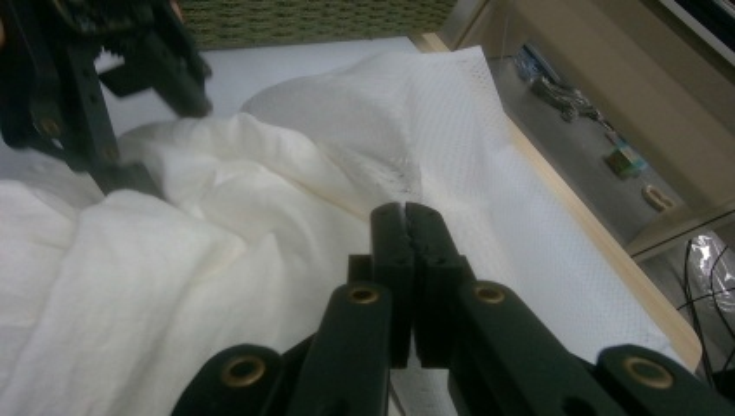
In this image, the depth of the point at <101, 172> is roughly 169 millimeters.
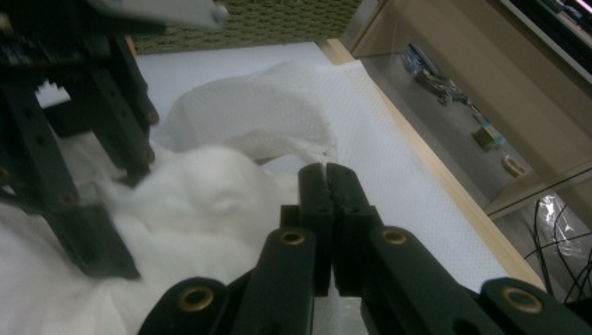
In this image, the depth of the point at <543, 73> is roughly 1292 millimeters.
